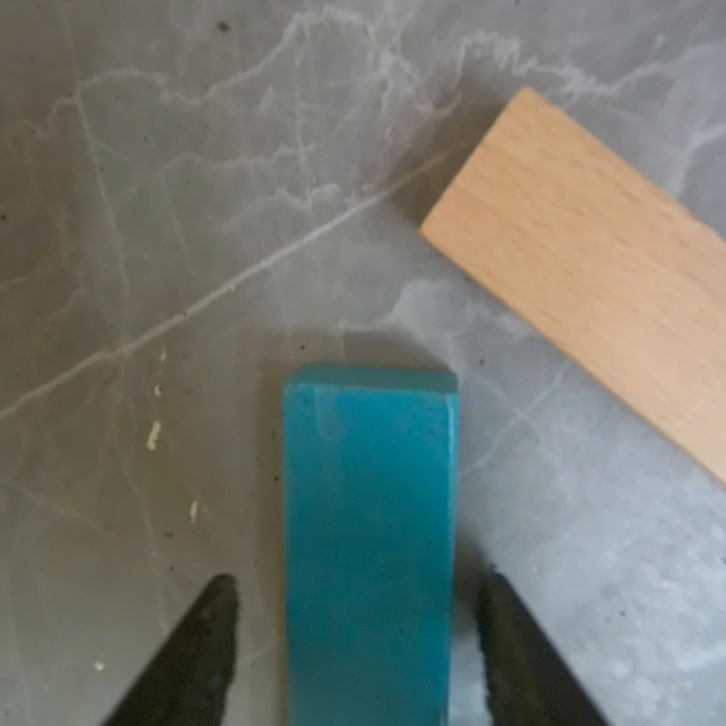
what in-plane offset gets the end effector aligned with the blue block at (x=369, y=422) in the wrist cam view
A. 0.3 cm right, then 3.6 cm down
B. 0.3 cm right, then 3.6 cm up
B
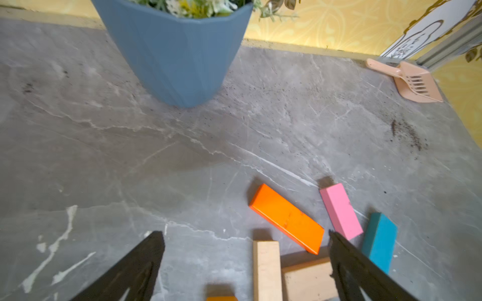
what in-plane offset gets the end effector aligned with the blue pot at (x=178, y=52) in the wrist cam view
A. 4.9 cm right, then 8.9 cm down
B. 4.9 cm left, then 8.9 cm down
C. 4.9 cm right, then 8.9 cm up
D. 4.9 cm left, then 8.9 cm up
D
